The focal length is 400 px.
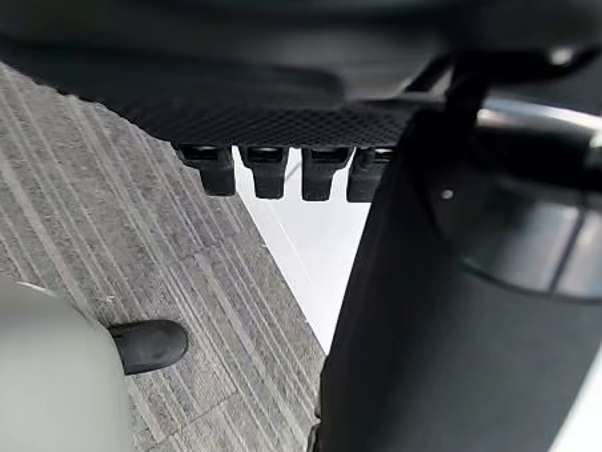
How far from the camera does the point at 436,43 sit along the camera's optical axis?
48mm

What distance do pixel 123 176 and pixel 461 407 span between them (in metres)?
0.632

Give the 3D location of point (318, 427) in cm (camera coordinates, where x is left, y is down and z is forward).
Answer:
(-0.3, 3.2, 6.1)

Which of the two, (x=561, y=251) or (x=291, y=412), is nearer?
(x=561, y=251)

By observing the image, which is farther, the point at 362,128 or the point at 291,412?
the point at 291,412

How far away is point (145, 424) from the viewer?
1.718 ft

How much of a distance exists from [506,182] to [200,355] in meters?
0.594

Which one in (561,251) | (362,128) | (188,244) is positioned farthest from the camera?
(188,244)

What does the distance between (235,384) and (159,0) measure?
60.4 centimetres

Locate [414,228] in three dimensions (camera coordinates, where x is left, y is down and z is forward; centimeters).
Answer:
(-1.2, 0.0, 4.3)

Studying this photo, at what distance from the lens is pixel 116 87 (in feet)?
0.187

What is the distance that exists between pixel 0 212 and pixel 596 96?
2.135 feet

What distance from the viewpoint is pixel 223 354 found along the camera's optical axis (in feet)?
1.922

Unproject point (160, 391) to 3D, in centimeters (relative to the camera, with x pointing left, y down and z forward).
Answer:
(20.0, 23.5, 54.1)

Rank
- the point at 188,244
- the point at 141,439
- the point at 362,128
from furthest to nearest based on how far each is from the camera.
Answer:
the point at 188,244
the point at 141,439
the point at 362,128

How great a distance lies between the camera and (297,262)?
58.2 cm

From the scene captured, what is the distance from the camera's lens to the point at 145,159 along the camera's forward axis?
62.0 cm

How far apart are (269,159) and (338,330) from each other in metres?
0.071

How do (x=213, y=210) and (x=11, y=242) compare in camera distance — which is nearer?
(x=11, y=242)

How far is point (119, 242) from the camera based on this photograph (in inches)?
22.60

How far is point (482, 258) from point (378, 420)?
0.024 meters

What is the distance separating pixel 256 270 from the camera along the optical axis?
63.9 cm

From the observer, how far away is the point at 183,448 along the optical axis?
1.743 feet
